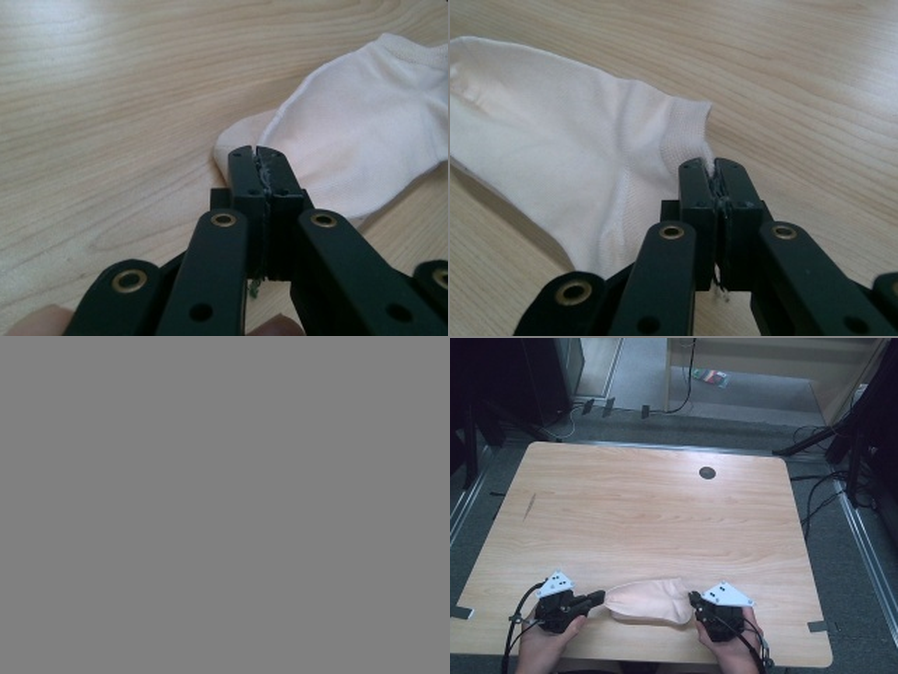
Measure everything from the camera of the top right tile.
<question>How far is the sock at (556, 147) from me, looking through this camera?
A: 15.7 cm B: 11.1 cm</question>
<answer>A</answer>
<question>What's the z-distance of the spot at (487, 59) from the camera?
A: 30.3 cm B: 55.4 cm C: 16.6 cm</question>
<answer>C</answer>
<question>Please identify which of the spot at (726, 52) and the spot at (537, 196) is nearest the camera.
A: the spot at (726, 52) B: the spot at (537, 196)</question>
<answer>B</answer>
